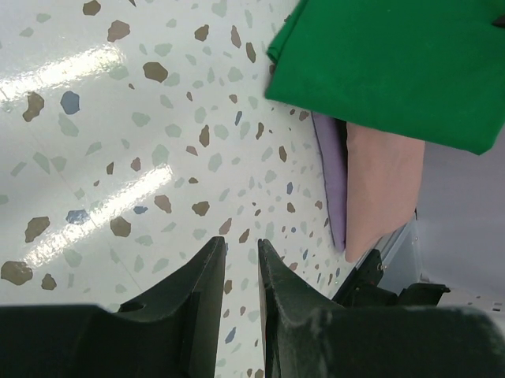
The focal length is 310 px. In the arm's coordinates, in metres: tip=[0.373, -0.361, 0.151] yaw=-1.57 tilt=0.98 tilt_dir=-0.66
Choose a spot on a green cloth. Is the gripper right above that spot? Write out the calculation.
Green cloth: at (404, 67)
Where the gripper would land: (129, 205)
Offset right in the picture ~ 0.238 m
Offset up in the picture ~ 0.131 m
Picture right, in the arm's axes = (cos(yaw), sin(yaw)) = (cos(-1.57), sin(-1.57)) = (0.001, -1.000)
Picture up, in the arm's axes = (-sin(yaw), cos(yaw)) = (1.000, 0.001)
Move = offset right * picture right + offset up * picture up = 0.238 * (0.001, -1.000) + 0.131 * (1.000, 0.001) = (0.131, -0.238) m
Target = tip + move = (0.373, -0.361) + (0.131, -0.238) = (0.504, -0.599) m
Distance to move = sqrt(0.131**2 + (-0.238)**2) = 0.272 m
Lined up (within 0.02 m)? 0.272 >= 0.02, so no
